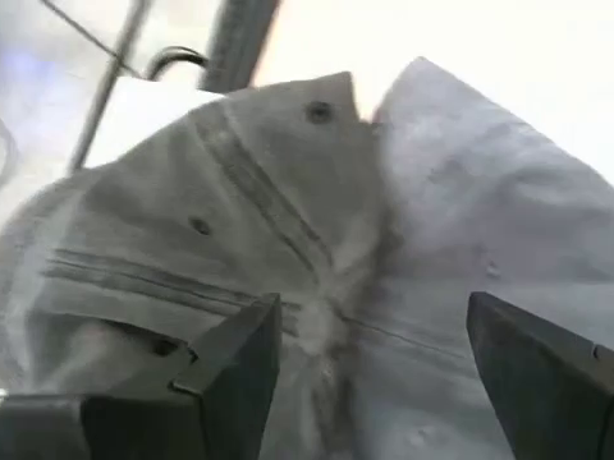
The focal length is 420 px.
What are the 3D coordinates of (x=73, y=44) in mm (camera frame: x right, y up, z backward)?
(-980, 784, -1807)

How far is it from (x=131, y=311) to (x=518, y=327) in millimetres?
124

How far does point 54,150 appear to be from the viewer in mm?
1733

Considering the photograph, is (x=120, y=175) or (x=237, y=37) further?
(x=237, y=37)

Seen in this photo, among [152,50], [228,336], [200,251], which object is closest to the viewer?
[228,336]

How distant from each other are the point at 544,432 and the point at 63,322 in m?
0.15

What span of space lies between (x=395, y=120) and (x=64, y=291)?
130 millimetres

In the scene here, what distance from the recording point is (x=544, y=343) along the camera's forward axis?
72 mm

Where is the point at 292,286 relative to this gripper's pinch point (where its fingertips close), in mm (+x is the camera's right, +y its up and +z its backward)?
(-23, 0, -41)

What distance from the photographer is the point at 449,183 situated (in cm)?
12.9

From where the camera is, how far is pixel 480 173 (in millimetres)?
123

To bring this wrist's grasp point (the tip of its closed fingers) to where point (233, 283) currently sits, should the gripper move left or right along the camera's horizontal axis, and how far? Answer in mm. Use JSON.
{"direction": "left", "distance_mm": 44}

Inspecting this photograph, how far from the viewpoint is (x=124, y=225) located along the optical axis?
6.09 inches

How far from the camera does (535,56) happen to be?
1.099 ft

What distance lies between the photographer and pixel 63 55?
181.3cm

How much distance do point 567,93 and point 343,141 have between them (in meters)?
0.28

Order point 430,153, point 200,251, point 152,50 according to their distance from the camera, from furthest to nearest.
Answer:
point 152,50 > point 200,251 > point 430,153

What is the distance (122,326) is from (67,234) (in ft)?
0.13

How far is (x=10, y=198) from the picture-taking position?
5.774 ft

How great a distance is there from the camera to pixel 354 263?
15.0cm

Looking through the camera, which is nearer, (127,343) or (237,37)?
(127,343)

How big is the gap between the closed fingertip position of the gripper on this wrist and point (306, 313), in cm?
4.4

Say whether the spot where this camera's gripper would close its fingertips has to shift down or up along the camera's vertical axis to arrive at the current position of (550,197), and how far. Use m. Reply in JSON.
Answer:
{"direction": "up", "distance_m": 0.030}

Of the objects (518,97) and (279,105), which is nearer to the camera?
(279,105)

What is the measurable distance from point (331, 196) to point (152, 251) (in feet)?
0.22

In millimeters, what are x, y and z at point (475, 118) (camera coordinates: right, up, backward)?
(53, 35, -127)

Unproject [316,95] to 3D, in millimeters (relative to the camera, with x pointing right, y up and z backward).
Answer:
(4, 47, -146)
